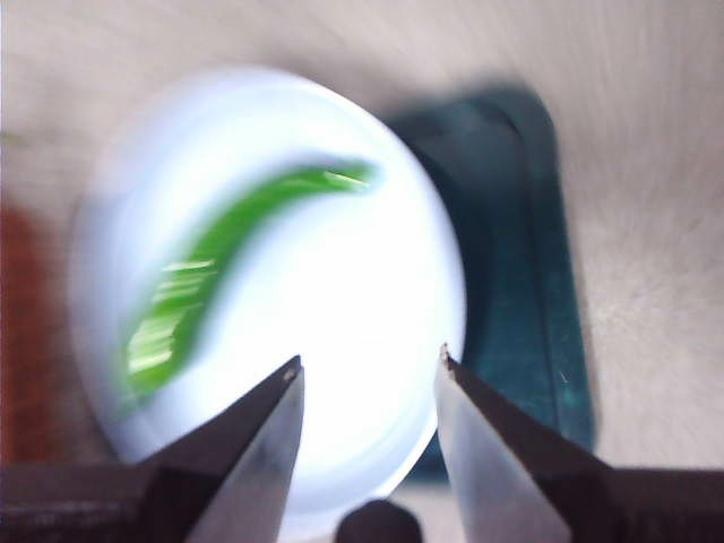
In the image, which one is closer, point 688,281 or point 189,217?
point 688,281

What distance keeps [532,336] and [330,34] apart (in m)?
0.164

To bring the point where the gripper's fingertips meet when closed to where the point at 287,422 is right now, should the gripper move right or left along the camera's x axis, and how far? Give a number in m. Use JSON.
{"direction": "left", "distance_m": 0.019}

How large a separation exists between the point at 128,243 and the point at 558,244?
208 mm

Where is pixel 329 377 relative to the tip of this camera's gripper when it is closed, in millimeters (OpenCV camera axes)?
(-20, 21, 116)

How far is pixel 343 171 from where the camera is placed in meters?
0.222

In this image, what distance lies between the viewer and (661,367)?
0.185 metres

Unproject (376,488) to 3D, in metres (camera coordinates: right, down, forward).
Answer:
(0.002, 0.086, 0.202)

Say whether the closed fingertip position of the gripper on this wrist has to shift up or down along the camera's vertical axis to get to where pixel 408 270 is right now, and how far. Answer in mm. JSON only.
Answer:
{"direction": "up", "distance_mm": 29}

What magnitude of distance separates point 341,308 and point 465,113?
0.101 meters

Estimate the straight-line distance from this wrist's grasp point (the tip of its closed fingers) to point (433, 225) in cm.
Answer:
9.8

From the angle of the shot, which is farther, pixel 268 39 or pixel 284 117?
pixel 268 39

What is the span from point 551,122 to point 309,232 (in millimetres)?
115

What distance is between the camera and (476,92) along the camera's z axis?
0.208m

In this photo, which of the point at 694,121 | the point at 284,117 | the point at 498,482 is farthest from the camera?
the point at 284,117

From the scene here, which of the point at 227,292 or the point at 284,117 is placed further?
the point at 227,292

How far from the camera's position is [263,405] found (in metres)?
0.100

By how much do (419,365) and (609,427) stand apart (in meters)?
0.074

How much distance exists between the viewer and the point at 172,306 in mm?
247

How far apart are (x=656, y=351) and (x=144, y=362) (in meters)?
0.228

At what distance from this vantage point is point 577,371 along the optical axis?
0.634 feet

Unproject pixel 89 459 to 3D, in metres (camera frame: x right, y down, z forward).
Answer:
(-0.175, 0.118, 0.319)

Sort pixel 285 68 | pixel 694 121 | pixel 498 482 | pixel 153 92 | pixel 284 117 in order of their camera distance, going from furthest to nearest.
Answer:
pixel 153 92, pixel 285 68, pixel 284 117, pixel 694 121, pixel 498 482

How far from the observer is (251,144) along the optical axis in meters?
0.239

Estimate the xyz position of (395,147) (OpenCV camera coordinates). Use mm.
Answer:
(9, -47, 196)

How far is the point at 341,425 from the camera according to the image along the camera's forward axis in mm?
236

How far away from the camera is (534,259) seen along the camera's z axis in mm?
201
